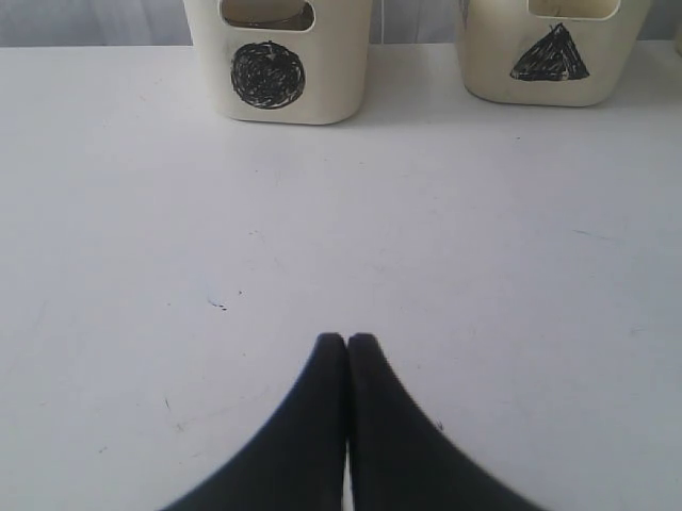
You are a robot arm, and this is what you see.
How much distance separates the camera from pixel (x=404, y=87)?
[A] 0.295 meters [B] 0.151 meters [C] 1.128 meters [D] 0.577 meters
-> [D] 0.577 meters
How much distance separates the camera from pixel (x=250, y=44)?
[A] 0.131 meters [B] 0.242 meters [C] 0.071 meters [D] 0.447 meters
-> [D] 0.447 meters
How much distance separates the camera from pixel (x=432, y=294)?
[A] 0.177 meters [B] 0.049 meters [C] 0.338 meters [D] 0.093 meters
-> [C] 0.338 meters
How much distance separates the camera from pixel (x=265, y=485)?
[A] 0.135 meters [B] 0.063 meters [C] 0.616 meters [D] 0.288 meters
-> [B] 0.063 meters
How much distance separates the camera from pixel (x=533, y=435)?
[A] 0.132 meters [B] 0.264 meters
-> [B] 0.264 meters
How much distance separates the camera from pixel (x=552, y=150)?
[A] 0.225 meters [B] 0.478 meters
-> [B] 0.478 meters
